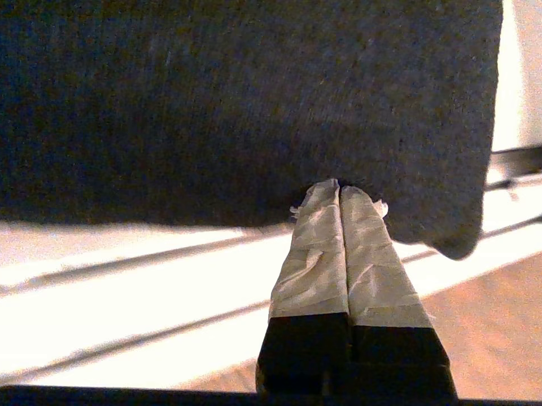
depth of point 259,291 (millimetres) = 247
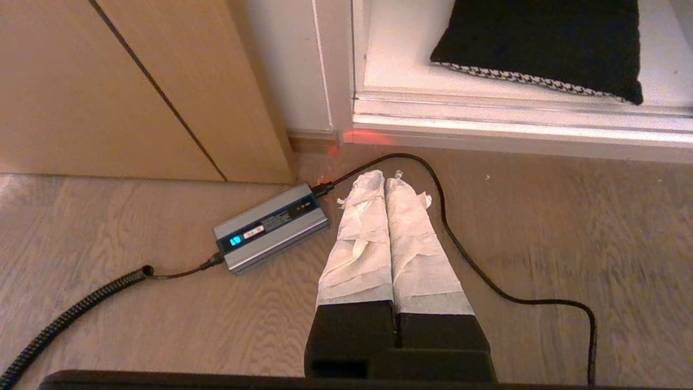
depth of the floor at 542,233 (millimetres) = 769
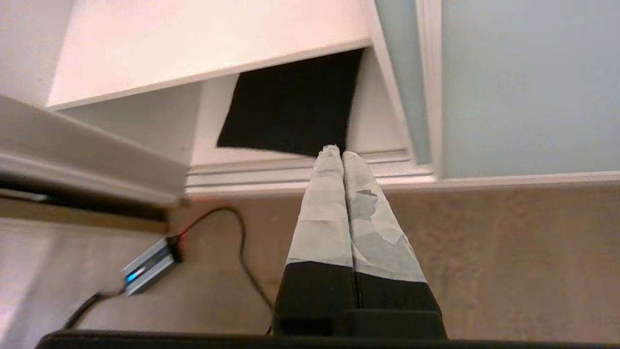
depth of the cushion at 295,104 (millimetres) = 936
